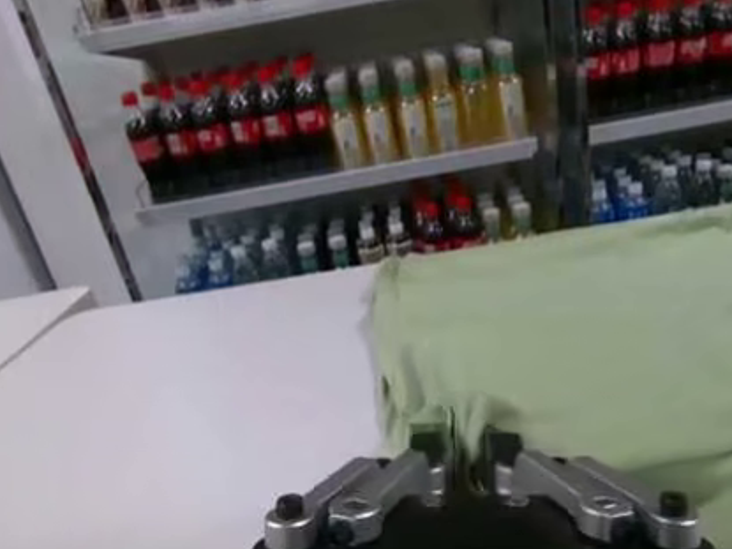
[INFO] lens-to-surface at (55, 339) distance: 50.9 centimetres
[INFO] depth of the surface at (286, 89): 128.5 centimetres
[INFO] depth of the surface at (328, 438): 30.4 centimetres
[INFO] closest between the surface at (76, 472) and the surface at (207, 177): the surface at (76, 472)
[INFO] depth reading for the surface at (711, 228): 43.5 centimetres
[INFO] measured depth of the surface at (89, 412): 38.2 centimetres
